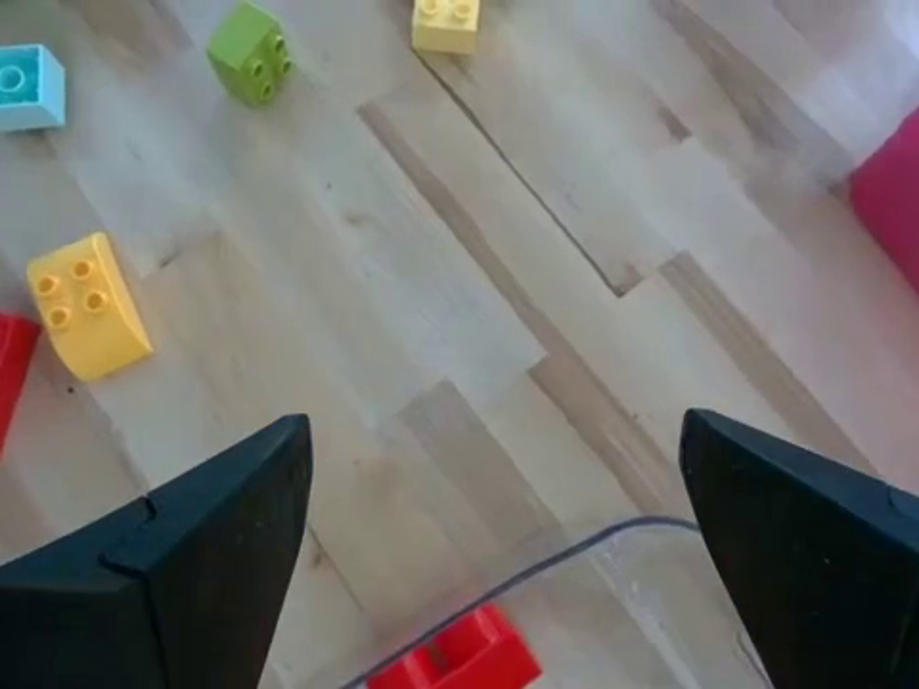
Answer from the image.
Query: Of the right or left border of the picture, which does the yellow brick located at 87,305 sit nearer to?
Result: left
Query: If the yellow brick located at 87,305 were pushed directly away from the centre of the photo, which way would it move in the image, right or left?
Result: left
